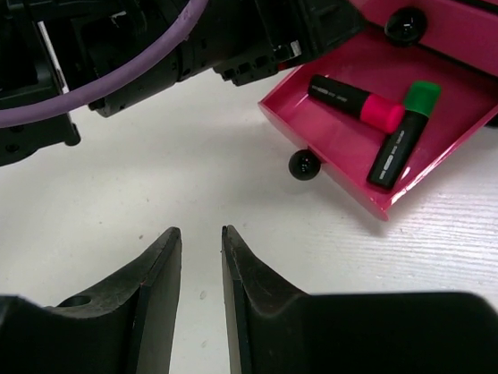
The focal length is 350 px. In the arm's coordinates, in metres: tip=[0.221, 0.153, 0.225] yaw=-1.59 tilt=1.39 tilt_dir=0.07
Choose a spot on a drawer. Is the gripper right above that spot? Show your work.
Drawer: at (341, 140)
Where the gripper would land: (303, 309)
Offset right in the picture: about 0.060 m
Offset up in the picture: about 0.154 m
Picture right, in the arm's axes = (cos(yaw), sin(yaw)) = (cos(-1.59), sin(-1.59)) = (-0.019, -1.000)
Picture up, in the arm's axes = (-sin(yaw), cos(yaw)) = (1.000, -0.019)
Move = offset right * picture right + offset up * picture up = 0.060 * (-0.019, -1.000) + 0.154 * (1.000, -0.019) = (0.153, -0.063) m
Goal = tip + move = (0.221, 0.153) + (0.153, -0.063) = (0.374, 0.090) m
Length of the move = sqrt(0.153^2 + (-0.063)^2) = 0.165 m
Lined up (within 0.02 m)? 0.165 >= 0.02, so no
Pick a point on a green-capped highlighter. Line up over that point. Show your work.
Green-capped highlighter: at (400, 137)
Where the gripper would land: (303, 309)
Offset right in the picture: about 0.109 m
Offset up in the picture: about 0.133 m
Picture right, in the arm's axes = (cos(yaw), sin(yaw)) = (cos(-1.59), sin(-1.59)) = (-0.019, -1.000)
Picture up, in the arm's axes = (-sin(yaw), cos(yaw)) = (1.000, -0.019)
Move = offset right * picture right + offset up * picture up = 0.109 * (-0.019, -1.000) + 0.133 * (1.000, -0.019) = (0.131, -0.112) m
Goal = tip + move = (0.221, 0.153) + (0.131, -0.112) = (0.352, 0.041) m
Length of the move = sqrt(0.131^2 + (-0.112)^2) = 0.172 m
Lined up already (within 0.02 m)? 0.172 >= 0.02, so no
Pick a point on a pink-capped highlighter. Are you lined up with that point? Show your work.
Pink-capped highlighter: at (354, 103)
Where the gripper would land: (303, 309)
Offset right in the picture: about 0.079 m
Offset up in the picture: about 0.175 m
Picture right, in the arm's axes = (cos(yaw), sin(yaw)) = (cos(-1.59), sin(-1.59)) = (-0.019, -1.000)
Picture up, in the arm's axes = (-sin(yaw), cos(yaw)) = (1.000, -0.019)
Move = offset right * picture right + offset up * picture up = 0.079 * (-0.019, -1.000) + 0.175 * (1.000, -0.019) = (0.173, -0.082) m
Goal = tip + move = (0.221, 0.153) + (0.173, -0.082) = (0.394, 0.071) m
Length of the move = sqrt(0.173^2 + (-0.082)^2) = 0.191 m
Lined up (within 0.02 m)? 0.191 >= 0.02, so no
